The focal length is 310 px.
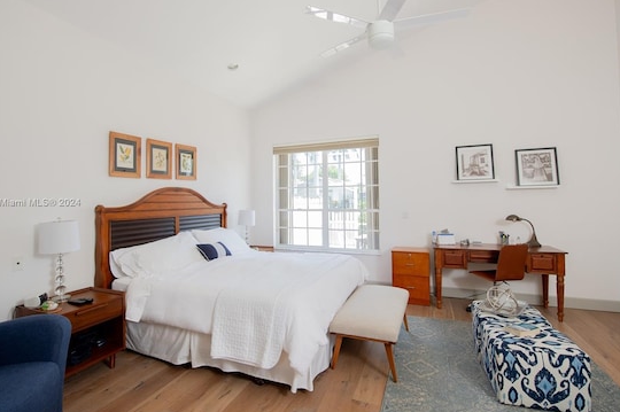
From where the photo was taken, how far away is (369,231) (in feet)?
16.1

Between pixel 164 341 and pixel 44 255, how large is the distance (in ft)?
3.94

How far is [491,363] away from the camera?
7.20ft

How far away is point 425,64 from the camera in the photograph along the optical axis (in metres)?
4.46

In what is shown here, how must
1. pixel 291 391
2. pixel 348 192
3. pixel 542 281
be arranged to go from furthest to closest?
1. pixel 348 192
2. pixel 542 281
3. pixel 291 391

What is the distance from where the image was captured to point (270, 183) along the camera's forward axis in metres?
5.39

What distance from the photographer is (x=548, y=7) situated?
12.9 ft

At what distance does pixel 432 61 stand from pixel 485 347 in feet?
12.2

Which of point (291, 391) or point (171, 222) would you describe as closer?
point (291, 391)

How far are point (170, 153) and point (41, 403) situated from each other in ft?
8.90

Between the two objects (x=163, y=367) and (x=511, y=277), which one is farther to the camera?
(x=511, y=277)

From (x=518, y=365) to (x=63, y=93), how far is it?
3.99 meters

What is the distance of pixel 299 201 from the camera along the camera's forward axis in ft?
17.6

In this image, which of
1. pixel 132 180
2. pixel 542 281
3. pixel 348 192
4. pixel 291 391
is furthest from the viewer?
pixel 348 192

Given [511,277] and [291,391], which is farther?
[511,277]

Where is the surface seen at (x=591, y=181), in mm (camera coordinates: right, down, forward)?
(3327, -287, 3820)

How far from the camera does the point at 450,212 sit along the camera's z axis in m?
4.35

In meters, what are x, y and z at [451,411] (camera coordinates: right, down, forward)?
(0.89, 1.29, 2.01)

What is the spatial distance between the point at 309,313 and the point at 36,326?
1607mm

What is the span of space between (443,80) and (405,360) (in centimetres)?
363

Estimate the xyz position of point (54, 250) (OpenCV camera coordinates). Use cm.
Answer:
(-190, 33, 228)

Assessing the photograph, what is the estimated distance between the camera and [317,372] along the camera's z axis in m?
2.33

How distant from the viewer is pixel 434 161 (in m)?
4.43
